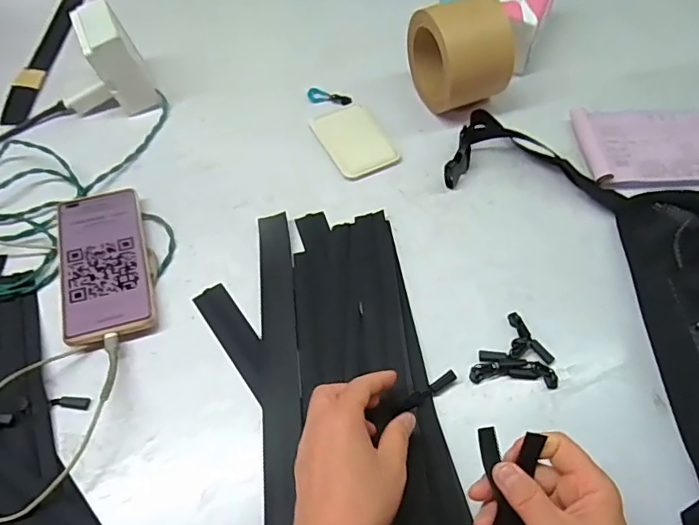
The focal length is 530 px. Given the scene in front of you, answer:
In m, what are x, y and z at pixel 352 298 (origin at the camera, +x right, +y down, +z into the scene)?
(0.003, 0.035, 0.483)

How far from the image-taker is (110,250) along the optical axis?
511 millimetres

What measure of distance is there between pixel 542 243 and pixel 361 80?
11.78 inches

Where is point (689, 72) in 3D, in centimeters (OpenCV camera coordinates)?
(44.3, -24.4, 69.0)

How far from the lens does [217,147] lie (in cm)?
60.7

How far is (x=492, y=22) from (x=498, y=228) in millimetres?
193

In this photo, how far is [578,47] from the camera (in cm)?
70.7

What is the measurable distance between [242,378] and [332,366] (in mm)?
77

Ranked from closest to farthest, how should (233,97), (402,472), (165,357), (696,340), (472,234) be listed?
(402,472)
(696,340)
(165,357)
(472,234)
(233,97)

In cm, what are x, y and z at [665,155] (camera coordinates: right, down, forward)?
(33.3, -11.1, 55.1)

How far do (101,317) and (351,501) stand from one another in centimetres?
28.4

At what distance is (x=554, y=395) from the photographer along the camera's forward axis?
16.55 inches

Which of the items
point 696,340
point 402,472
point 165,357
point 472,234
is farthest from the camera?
point 472,234

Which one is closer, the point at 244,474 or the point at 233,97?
the point at 244,474

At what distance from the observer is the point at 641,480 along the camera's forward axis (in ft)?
1.235

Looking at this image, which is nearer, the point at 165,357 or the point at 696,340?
the point at 696,340

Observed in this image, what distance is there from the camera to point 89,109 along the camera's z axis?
2.126 ft

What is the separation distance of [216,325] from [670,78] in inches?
25.71

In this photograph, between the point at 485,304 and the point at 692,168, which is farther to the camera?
the point at 692,168

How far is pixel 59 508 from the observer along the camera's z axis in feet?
1.264

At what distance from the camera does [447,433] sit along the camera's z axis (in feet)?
1.331

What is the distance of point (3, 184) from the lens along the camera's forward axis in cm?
57.1

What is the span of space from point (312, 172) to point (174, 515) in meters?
0.357
